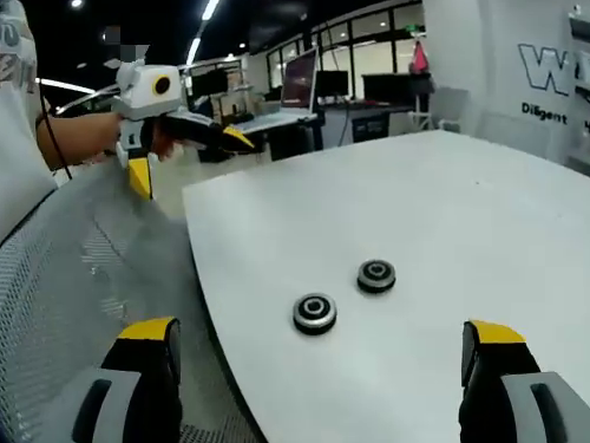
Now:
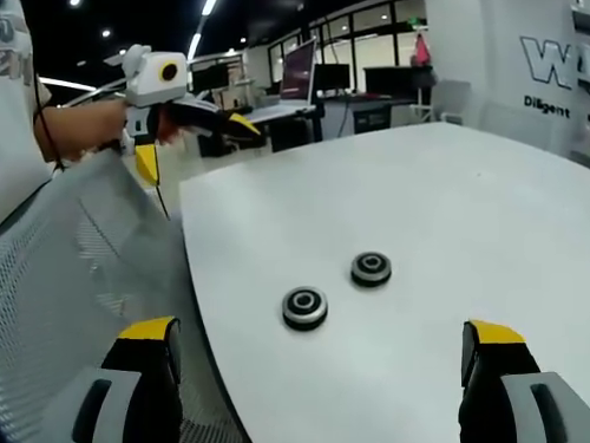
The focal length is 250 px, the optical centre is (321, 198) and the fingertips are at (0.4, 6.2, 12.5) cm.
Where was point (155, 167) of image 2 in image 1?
[147, 181]
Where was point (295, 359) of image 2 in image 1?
[306, 364]
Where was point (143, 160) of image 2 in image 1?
[136, 173]
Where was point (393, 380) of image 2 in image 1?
[401, 382]
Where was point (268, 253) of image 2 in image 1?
[275, 261]
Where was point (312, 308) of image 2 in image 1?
[321, 314]
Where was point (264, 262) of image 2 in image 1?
[272, 270]
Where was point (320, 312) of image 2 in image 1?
[330, 317]
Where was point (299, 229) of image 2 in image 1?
[303, 238]
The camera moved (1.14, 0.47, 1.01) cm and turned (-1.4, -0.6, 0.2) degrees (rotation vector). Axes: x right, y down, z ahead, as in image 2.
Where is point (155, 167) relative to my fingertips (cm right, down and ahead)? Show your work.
Match in image 1: (147, 181)
Lens distortion: too large to triangulate
Depth ≈ 23.2 cm
Right of the camera ≈ -18.6 cm
Down from the camera ≈ -3.5 cm
Offset = (right, down, depth) - fingertips = (-18.6, -3.5, 23.2) - (0.4, 6.2, 12.5) = (-19.0, -9.7, 10.7) cm
Between the fingers? no
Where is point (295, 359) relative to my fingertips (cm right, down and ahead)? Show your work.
Match in image 1: (306, 364)
Lens distortion: too large to triangulate
Depth ≈ 17.7 cm
Right of the camera ≈ -2.2 cm
Down from the camera ≈ 13.5 cm
Offset = (right, down, depth) - fingertips = (-2.2, 13.5, 17.7) - (0.4, 6.2, 12.5) = (-2.6, 7.3, 5.2) cm
Between the fingers? no
